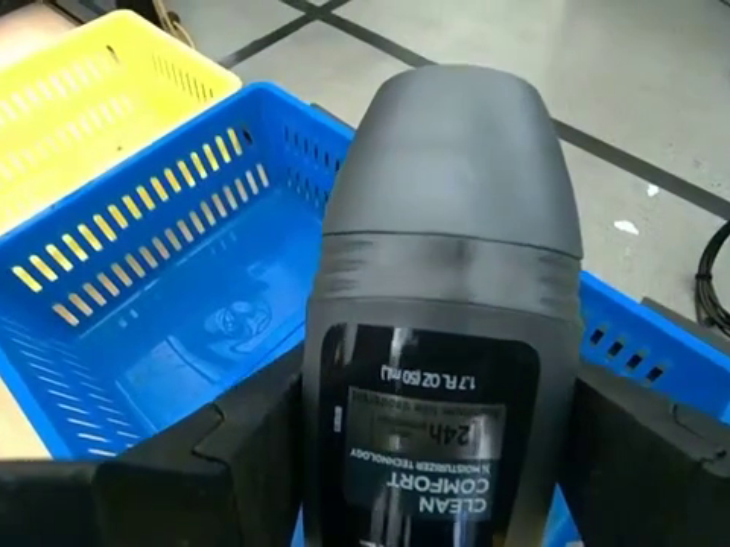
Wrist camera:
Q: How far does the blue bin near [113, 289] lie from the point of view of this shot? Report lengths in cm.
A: 22.5
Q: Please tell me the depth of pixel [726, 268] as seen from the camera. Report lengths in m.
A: 1.203
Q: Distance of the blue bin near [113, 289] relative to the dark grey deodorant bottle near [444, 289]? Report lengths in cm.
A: 19.8
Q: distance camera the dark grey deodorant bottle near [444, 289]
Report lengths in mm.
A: 73
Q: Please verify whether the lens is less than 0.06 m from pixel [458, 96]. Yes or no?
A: no
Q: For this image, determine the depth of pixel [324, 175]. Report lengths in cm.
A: 23.4
